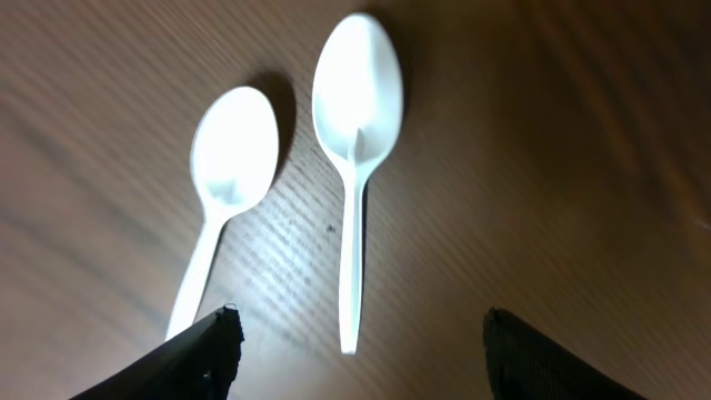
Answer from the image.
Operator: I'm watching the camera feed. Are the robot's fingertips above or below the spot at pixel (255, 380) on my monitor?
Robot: above
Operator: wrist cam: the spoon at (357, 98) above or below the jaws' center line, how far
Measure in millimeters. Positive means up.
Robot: 45
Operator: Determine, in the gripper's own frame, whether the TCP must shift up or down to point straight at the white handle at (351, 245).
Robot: down
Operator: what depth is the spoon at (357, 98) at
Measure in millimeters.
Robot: 145
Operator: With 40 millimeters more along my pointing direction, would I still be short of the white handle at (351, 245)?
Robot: yes
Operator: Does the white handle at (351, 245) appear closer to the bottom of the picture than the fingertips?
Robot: no
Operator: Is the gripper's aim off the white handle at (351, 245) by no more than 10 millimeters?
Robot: no
